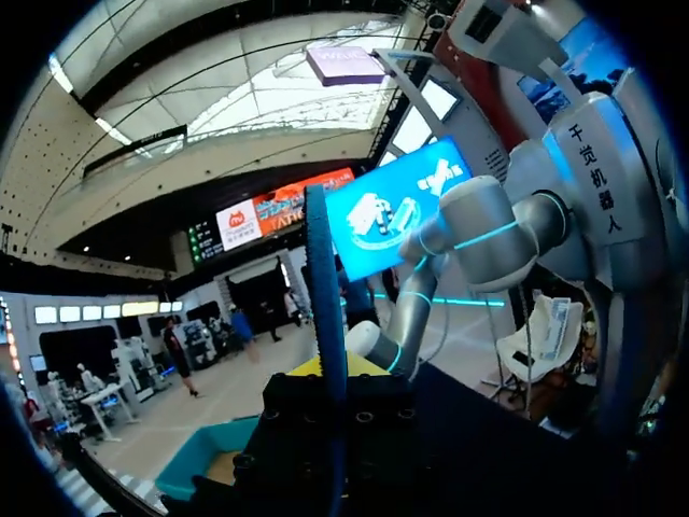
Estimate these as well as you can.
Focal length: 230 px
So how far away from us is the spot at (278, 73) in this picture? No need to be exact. 3.0 meters
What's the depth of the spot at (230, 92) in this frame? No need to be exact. 3.0 meters
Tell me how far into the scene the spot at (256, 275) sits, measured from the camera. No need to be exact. 6.8 meters
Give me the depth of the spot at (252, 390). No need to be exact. 3.2 meters
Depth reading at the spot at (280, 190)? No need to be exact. 6.5 meters
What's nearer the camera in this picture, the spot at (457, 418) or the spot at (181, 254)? the spot at (457, 418)
